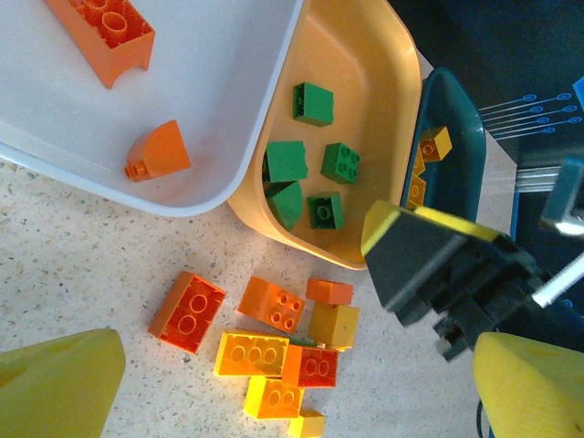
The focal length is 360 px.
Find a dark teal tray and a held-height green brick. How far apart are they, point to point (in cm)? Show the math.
Dark teal tray: pixel (453, 178), depth ≈ 48.2 cm
Held-height green brick: pixel (341, 160), depth ≈ 34.7 cm
Offset in the image plane ≈ 17.1 cm
Depth offset = 48.2 − 34.7 = 13.5 cm
Distance = √(offset in the image plane² + depth offset²) = √(17.1² + 13.5²) = 21.8 cm
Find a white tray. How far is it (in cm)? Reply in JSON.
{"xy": [69, 128], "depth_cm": 21.4}
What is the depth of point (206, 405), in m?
0.277
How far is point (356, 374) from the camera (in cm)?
39.8
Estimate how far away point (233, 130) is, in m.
0.244
